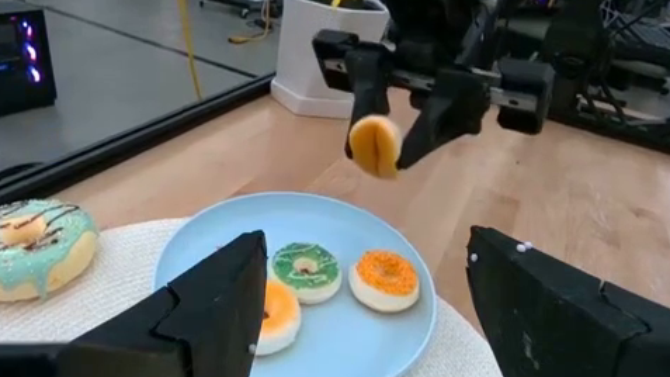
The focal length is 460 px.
<question>Depth to the yellow-iced donut at x=384, y=282, please.</question>
<answer>0.309 m</answer>
<question>Tell me the width of the yellow-iced donut at x=384, y=282 in the real world.</question>
<answer>0.047 m</answer>
<question>Let me check the distance from the light blue plate at x=356, y=348 to the green-iced donut at x=304, y=267.</question>
<answer>0.064 m</answer>
